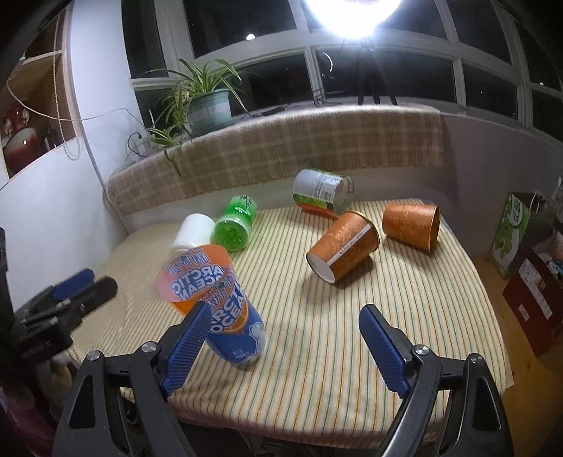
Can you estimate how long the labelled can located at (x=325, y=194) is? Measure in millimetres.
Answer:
It's about 121 mm long.
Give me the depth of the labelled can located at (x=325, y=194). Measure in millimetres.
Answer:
Looks like 369 mm.
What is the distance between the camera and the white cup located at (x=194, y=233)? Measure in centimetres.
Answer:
Approximately 34.0 cm.
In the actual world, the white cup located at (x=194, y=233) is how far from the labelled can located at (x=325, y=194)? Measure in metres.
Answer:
I get 0.236 m.
